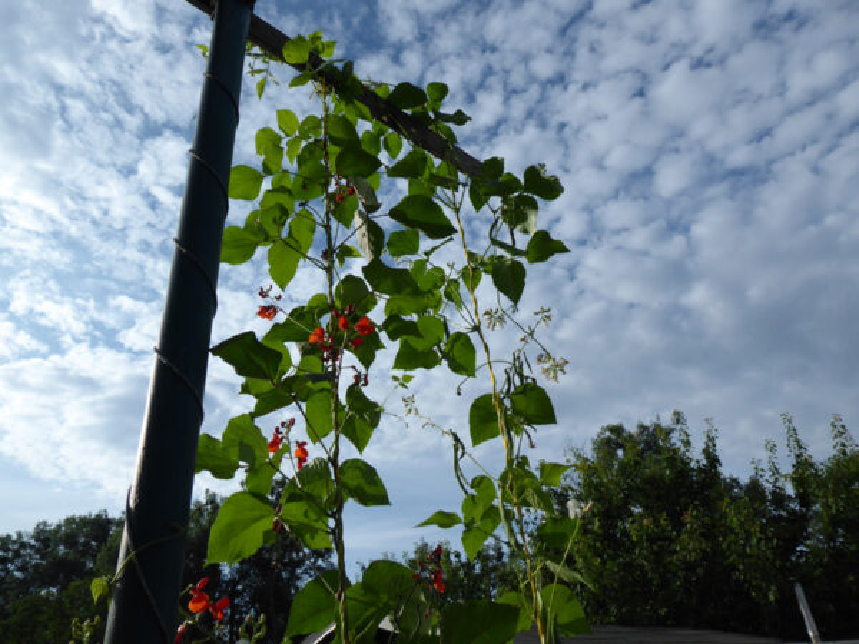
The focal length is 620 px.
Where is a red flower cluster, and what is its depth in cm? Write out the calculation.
Position in the image: (345, 328)
Edge pixels: (311, 344), (370, 319)
Span in the image = sqrt((370 - 311)**2 + (344 - 319)**2) = 64 px
Real span ~ 8.8 cm
Depth = focal length * real span / span in the image = 620 * 8.8 / 64 = 85.2 cm
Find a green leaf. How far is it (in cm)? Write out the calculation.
Position in the image: (239, 528)
Edge pixels: (209, 564), (259, 498)
Span in the image = sqrt((259 - 209)**2 + (564 - 498)**2) = 83 px
Real span ~ 10.1 cm
Depth = focal length * real span / span in the image = 620 * 10.1 / 83 = 75.4 cm
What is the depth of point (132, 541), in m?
0.503
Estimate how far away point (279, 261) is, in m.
0.993
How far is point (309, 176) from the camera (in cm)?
102.9
